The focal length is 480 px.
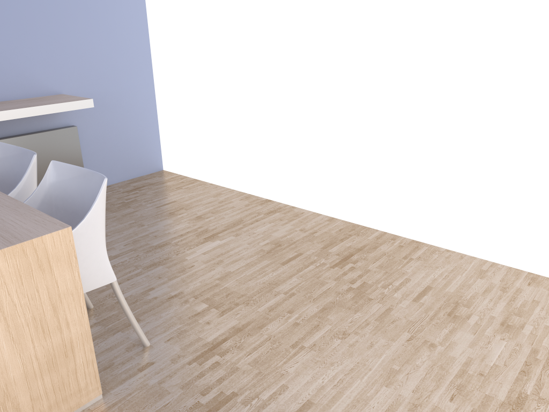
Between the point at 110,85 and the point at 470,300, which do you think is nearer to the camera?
the point at 470,300

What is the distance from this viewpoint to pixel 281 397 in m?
1.82

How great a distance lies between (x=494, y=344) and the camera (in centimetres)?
209

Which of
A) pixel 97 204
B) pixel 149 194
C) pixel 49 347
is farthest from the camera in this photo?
pixel 149 194

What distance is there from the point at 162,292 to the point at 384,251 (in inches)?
53.2

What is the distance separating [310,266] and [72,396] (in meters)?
1.46

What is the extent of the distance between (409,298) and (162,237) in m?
1.66

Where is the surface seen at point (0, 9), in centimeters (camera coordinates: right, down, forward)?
(-192, -137, 333)

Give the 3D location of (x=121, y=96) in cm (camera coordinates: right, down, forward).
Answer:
(-135, -97, 420)

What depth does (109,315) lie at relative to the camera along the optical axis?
7.71 ft

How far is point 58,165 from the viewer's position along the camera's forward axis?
81.7 inches

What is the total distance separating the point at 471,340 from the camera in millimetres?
2118

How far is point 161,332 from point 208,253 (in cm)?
82

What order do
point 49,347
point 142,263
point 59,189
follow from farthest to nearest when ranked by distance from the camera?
point 142,263 → point 59,189 → point 49,347

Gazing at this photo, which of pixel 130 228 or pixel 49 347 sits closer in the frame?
pixel 49 347

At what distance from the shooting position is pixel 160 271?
2763 mm

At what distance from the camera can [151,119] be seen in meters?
4.49

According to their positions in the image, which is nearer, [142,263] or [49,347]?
[49,347]

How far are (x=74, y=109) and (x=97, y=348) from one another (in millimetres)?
1976

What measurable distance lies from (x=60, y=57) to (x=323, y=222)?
95.0 inches

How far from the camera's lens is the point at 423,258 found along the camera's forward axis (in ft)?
9.36

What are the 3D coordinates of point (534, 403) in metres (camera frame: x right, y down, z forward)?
(0.97, 0.73, 1.76)

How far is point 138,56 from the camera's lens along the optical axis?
13.9ft
